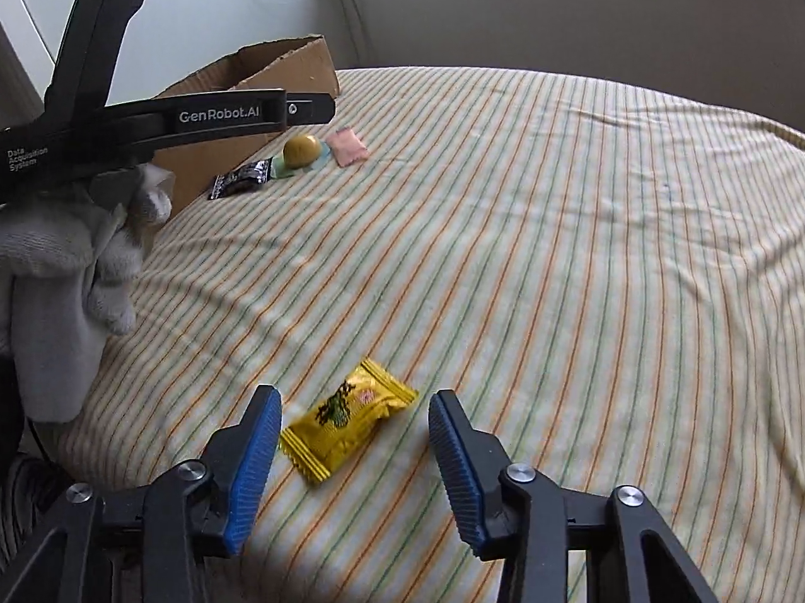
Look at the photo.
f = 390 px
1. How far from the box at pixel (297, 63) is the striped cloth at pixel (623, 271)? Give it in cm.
29.2 cm
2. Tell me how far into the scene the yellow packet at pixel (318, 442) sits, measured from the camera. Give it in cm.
12.9 cm
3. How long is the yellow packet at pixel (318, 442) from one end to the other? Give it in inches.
1.9 in
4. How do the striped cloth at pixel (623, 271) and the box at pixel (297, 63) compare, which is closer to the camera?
The striped cloth
